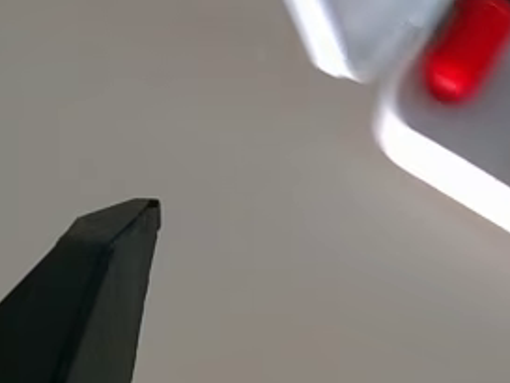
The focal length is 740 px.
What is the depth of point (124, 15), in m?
0.225
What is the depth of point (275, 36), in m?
0.222
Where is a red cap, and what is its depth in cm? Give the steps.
Pixel: (486, 21)
Edge pixels: (445, 31), (494, 64)
Size in the image = sqrt((494 - 445)^2 + (64 - 31)^2) = 59 px
Physical size ≈ 1.7 cm
Depth = focal length * physical size / size in the image = 740 * 1.7 / 59 = 21.3 cm
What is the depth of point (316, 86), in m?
0.216
